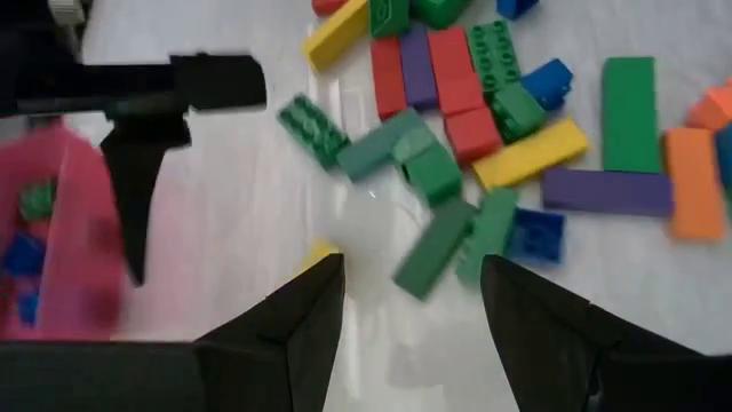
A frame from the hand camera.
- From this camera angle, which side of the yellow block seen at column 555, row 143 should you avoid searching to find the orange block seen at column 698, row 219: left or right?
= left
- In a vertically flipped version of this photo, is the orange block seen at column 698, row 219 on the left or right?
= right
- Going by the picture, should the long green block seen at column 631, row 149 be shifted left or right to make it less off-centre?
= left
